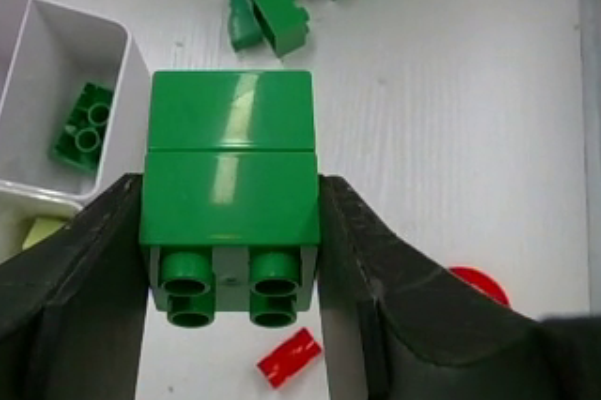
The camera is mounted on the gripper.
Input: Supposing the image were spun a quarter turn twice, would the green brick at <201, 109> lie to the right or left of the green lego at <76, 147>?
Output: left
Input: With x increasing toward the image's left edge, which of the green brick at <201, 109> or the green lego at <76, 147> has the smaller x?
Output: the green brick
